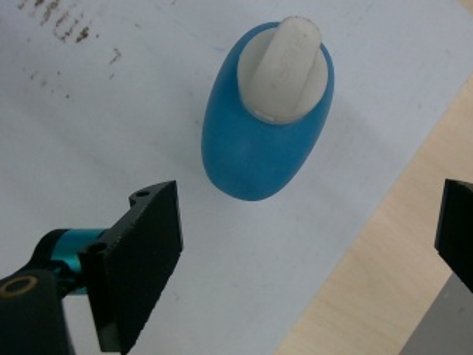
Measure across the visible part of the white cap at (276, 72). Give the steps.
True span ≈ 3.1 cm
Edges: (239, 79), (326, 63)
Apparent span = √((326 - 239)² + (79 - 63)²) = 88 px
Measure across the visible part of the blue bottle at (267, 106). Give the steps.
True span ≈ 5.0 cm
Edges: (213, 86), (321, 127)
Apparent span = √((321 - 213)² + (127 - 86)²) = 116 px
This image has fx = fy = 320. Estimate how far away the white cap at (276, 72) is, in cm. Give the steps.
Distance = focal length · true span / apparent span = 320 · 3.1 / 88 = 11.3 cm
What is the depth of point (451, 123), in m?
0.350
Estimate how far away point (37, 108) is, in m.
0.278
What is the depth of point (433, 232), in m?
0.346
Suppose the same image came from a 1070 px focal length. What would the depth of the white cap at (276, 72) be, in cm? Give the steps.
Distance = focal length · true span / apparent span = 1070 · 3.1 / 88 = 37.7 cm
